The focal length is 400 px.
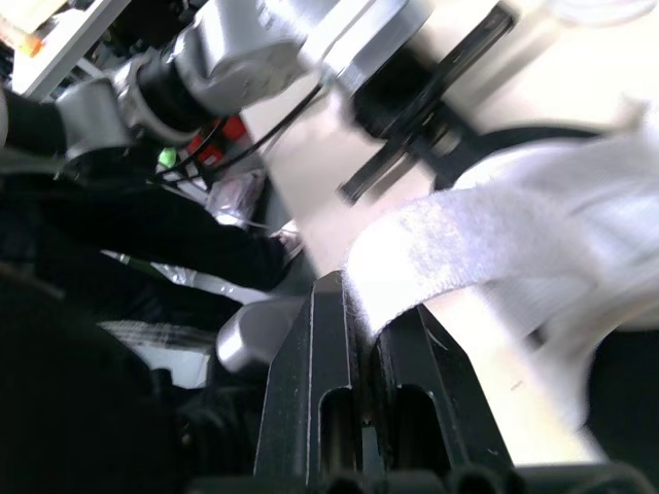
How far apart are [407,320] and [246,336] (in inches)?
13.69

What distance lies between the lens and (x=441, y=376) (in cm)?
6.3

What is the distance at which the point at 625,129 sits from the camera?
0.639 feet

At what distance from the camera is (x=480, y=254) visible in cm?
6.6

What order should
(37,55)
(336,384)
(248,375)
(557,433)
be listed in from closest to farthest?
1. (336,384)
2. (557,433)
3. (248,375)
4. (37,55)

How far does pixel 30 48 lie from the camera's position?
1.011 meters

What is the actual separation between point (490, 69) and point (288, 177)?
0.536ft

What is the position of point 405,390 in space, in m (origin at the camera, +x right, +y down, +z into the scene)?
(0.011, 0.022, 0.061)

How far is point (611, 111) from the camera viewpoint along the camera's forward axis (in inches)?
7.94

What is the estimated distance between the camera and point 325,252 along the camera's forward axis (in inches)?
10.92

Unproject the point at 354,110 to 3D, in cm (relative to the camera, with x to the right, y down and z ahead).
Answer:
(1.3, -7.0, 20.7)

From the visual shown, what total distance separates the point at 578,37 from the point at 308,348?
0.838 feet

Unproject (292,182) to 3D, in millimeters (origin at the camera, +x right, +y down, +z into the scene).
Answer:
(-29, -52, 321)

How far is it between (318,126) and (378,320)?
0.283 metres

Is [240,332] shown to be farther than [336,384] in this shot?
Yes

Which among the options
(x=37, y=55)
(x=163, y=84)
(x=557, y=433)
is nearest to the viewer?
(x=557, y=433)

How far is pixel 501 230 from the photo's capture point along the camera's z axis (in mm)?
68

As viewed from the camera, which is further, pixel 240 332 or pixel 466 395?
pixel 240 332

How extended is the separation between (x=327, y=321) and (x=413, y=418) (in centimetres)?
2.1

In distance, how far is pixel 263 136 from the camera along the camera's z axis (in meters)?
0.360

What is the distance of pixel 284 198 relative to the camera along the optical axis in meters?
0.320

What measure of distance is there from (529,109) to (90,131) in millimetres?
285

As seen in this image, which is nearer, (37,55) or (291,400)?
(291,400)
